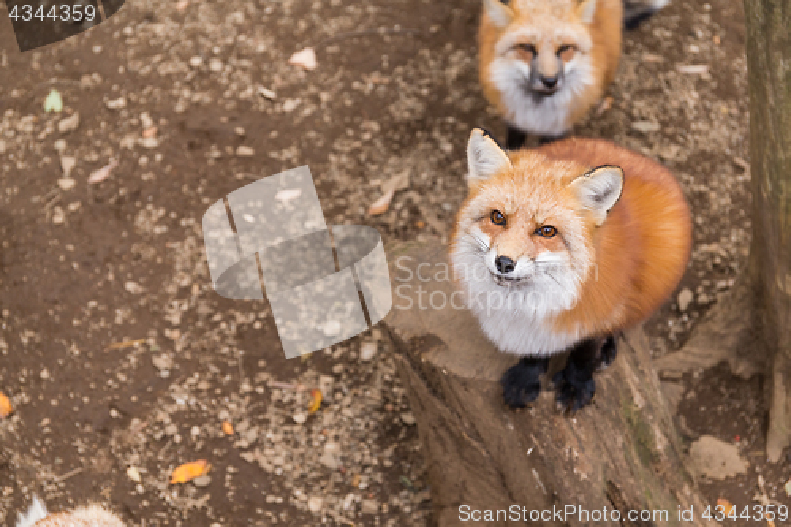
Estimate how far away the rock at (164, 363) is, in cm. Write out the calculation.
Endpoints: (152, 362), (173, 362)
True size ≈ 12.5 cm
Size in pixels = 173 - 152 = 21 px
Focal length ≈ 640 px
Distance from the camera = focal length · true size / size in pixels = 640 · 12.5 / 21 = 381.0 cm
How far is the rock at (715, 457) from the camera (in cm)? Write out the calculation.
Endpoints: (689, 449), (746, 472)
True size ≈ 33.4 cm
Size in pixels = √((746 - 689)² + (472 - 449)²) = 61 px
Distance from the camera = focal length · true size / size in pixels = 640 · 33.4 / 61 = 350.4 cm
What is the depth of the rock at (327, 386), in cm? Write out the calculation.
Endpoints: (325, 374), (325, 398)
True size ≈ 14.5 cm
Size in pixels = 398 - 374 = 24 px
Distance from the camera = focal length · true size / size in pixels = 640 · 14.5 / 24 = 386.7 cm
